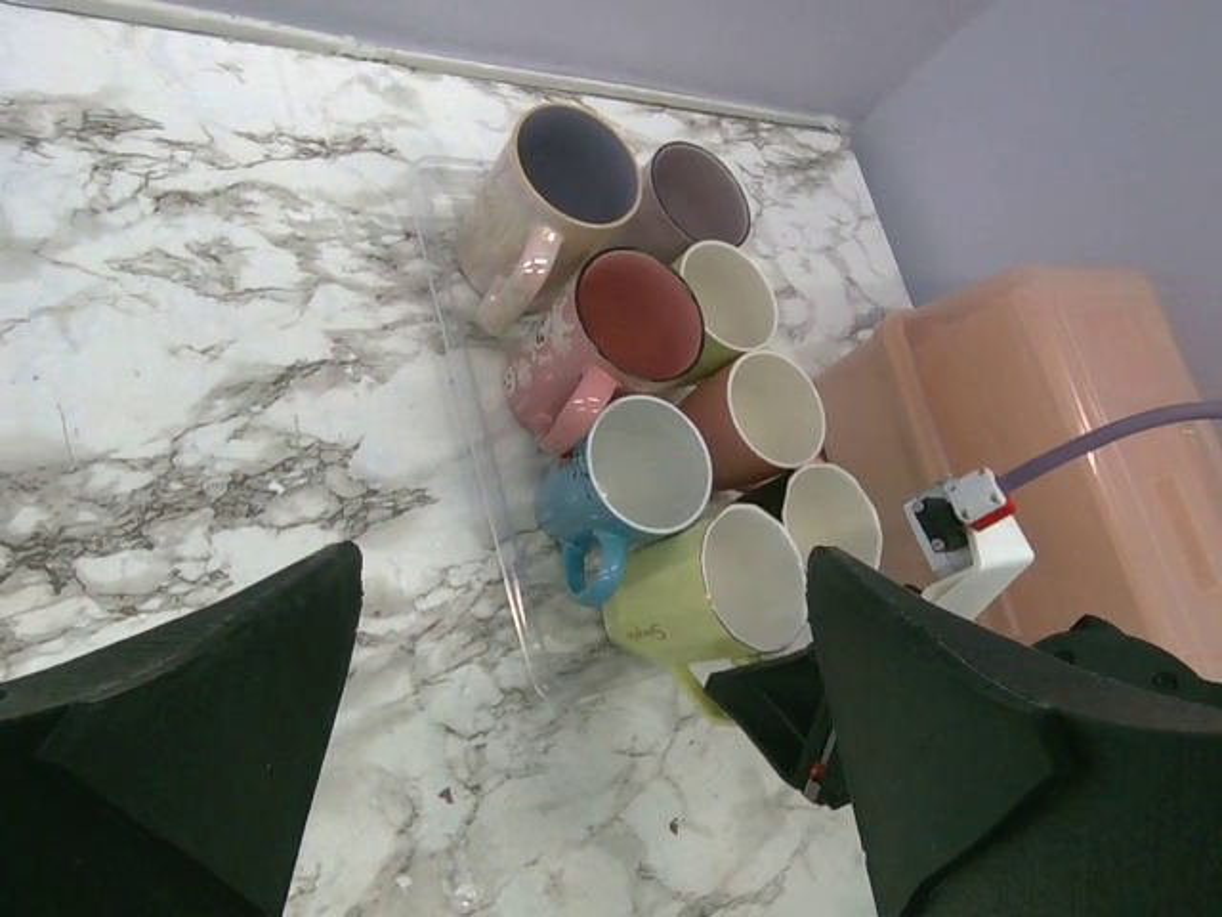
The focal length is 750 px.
**Measured from the camera, what are the coordinates of the pink cup along x forward, y left, z up? Please use centimeters.**
(43.7, -0.5, 8.0)

**Give the mug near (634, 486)'s coordinates in the camera frame, in centimeters, with axes x forward, y left, z up.**
(44.0, -1.0, -1.1)

